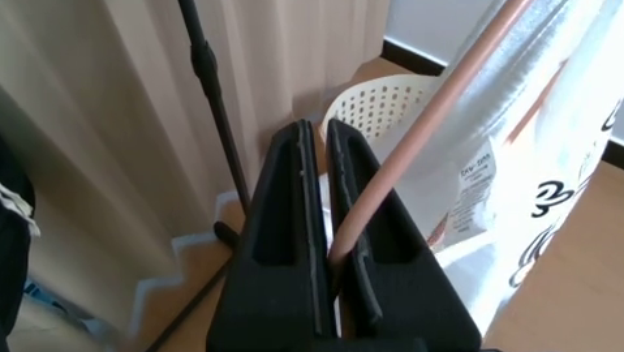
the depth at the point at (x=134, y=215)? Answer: The camera is 95.8 centimetres from the point at (x=134, y=215).
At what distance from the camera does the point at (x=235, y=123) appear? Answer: 106.5 centimetres or so.
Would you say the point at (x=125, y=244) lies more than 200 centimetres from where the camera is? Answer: no
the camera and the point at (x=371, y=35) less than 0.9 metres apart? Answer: no
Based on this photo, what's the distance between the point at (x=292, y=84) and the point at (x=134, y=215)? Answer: Close to 53.8 centimetres.
